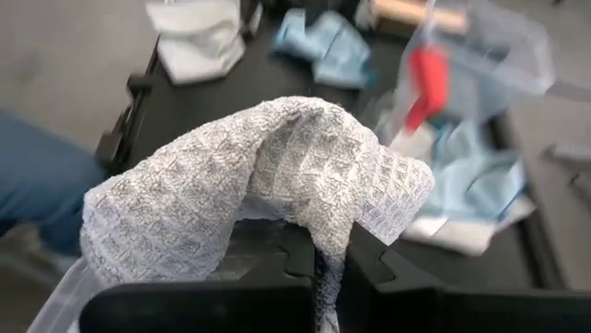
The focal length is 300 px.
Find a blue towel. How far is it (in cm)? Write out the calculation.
Pixel: (329, 44)
Edges: (285, 16), (371, 81)
Span in pixels = sqrt((371 - 285)^2 + (81 - 16)^2) = 108 px
Physical span ≈ 22.7 cm
Depth = focal length * physical span / span in pixels = 300 * 22.7 / 108 = 63.1 cm
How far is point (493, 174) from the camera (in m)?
0.521
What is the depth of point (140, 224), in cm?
10.3
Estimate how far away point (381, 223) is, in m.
0.114
